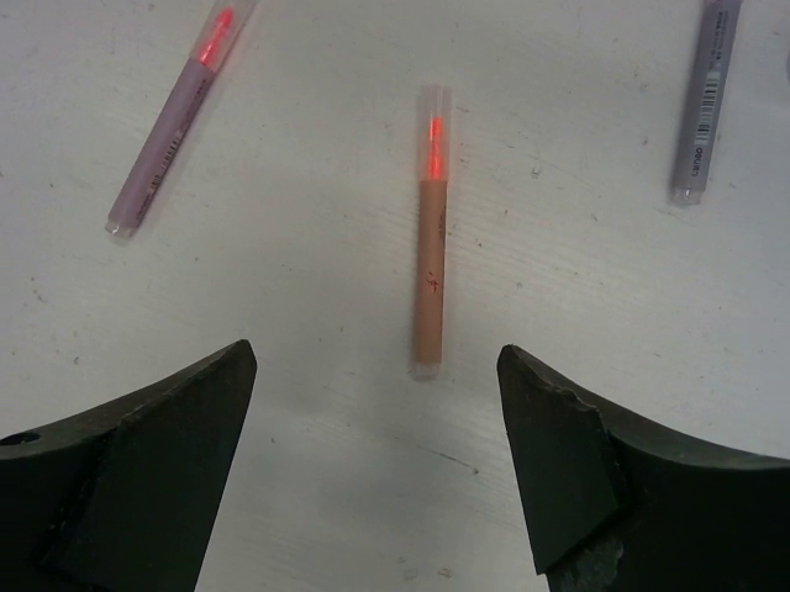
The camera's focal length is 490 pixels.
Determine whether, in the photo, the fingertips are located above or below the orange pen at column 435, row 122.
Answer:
Below.
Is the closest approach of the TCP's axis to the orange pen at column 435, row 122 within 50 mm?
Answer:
Yes.
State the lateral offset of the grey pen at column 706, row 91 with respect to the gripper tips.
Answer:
Right: 130 mm.
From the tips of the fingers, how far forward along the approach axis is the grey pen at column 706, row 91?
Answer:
106 mm.
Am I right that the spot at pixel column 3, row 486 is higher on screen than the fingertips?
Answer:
No.
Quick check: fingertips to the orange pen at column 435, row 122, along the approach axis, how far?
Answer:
102 mm.
